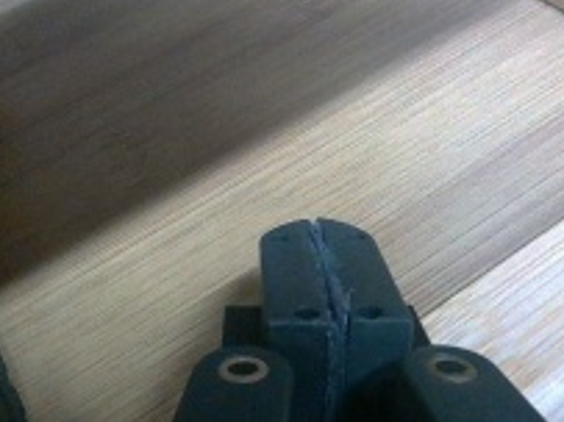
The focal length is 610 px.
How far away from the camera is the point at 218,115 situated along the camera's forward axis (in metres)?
0.150

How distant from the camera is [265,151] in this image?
14.1cm

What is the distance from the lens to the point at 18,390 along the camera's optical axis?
4.39 inches

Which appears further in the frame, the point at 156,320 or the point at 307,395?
the point at 156,320

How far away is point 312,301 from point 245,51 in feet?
0.329

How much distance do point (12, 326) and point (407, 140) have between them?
9.4 cm

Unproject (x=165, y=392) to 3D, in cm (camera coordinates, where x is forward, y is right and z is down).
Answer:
(10.9, -2.2, 3.4)

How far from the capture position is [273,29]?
0.546ft

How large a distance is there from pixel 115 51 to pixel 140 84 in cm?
1.7

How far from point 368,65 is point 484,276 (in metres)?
0.067

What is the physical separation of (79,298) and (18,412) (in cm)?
2.6

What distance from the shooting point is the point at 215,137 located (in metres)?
0.146

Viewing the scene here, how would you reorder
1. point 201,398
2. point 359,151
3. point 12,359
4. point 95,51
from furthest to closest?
point 95,51 → point 359,151 → point 12,359 → point 201,398

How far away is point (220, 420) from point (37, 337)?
2.79 inches

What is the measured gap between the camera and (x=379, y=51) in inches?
6.17

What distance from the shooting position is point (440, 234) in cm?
12.3

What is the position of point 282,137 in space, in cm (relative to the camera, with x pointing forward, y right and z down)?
(14.3, 0.0, -1.7)

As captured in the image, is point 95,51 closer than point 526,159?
No

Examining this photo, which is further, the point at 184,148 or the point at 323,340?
the point at 184,148

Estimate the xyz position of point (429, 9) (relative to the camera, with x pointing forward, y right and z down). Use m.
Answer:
(0.164, 0.038, -0.052)

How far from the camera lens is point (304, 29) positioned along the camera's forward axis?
16.5cm

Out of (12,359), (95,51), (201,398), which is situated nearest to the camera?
(201,398)

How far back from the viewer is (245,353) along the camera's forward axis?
0.072 m
